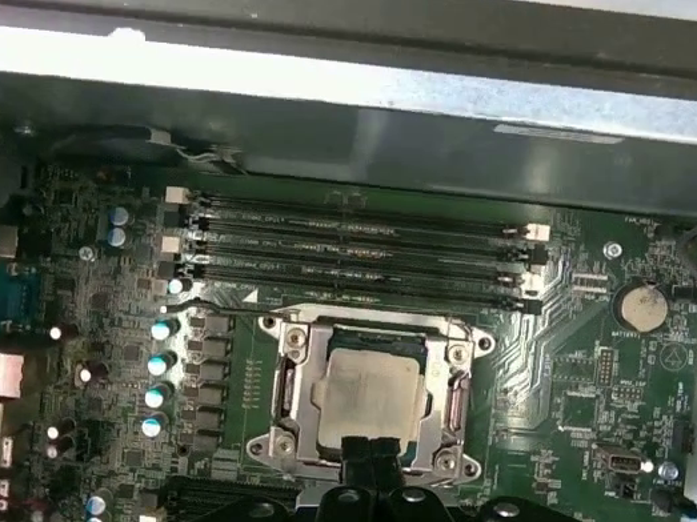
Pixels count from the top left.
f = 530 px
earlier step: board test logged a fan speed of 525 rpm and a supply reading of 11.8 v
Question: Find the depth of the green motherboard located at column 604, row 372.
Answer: Around 235 millimeters.

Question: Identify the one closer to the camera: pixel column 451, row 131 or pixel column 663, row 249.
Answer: Pixel column 451, row 131.

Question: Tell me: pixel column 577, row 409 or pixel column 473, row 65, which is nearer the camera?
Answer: Pixel column 473, row 65.

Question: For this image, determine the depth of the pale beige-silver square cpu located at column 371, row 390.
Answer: Around 223 millimeters.

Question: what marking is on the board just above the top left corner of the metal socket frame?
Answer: a small white triangle

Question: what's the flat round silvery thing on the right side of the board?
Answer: it's a coin cell battery.

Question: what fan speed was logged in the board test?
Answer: 525 rpm

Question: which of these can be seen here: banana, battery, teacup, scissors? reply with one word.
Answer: battery

